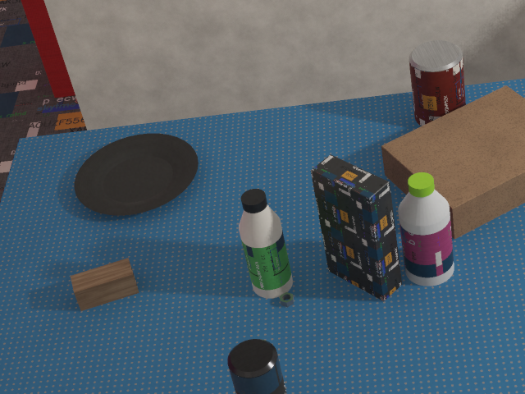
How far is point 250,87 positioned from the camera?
2.158 metres

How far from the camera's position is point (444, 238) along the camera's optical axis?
1.374 metres

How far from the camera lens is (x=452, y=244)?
1.409m

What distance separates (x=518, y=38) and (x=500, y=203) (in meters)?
0.681

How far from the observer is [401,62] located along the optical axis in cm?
211.3

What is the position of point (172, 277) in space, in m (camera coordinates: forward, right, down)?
(1.505, -0.117, 0.105)

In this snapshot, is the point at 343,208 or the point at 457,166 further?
the point at 457,166

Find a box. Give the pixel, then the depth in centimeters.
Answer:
(358, 226), 135.2 centimeters

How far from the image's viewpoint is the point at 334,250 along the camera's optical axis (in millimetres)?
1425

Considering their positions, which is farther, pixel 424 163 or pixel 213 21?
pixel 213 21

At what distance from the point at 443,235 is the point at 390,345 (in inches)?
5.72

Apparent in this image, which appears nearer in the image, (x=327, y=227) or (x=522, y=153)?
(x=327, y=227)

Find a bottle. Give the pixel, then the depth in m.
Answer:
(426,232), 1.359 m

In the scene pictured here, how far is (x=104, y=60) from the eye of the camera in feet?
6.976

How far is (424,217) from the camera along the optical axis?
1350mm

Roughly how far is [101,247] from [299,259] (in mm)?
281

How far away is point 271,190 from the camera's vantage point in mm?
1605

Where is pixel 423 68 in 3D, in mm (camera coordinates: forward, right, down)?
(1578, 221, -176)

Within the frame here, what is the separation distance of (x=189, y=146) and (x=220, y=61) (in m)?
0.469
